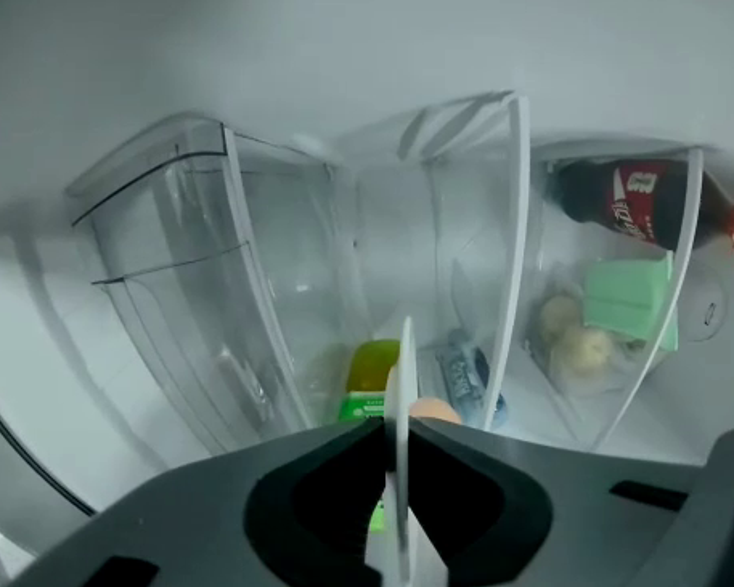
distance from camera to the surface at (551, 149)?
10.2in
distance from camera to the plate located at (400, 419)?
3.6in
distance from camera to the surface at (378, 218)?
15.8in
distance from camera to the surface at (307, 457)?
2.7in
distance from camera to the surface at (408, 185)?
14.6in
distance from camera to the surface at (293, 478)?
2.2in
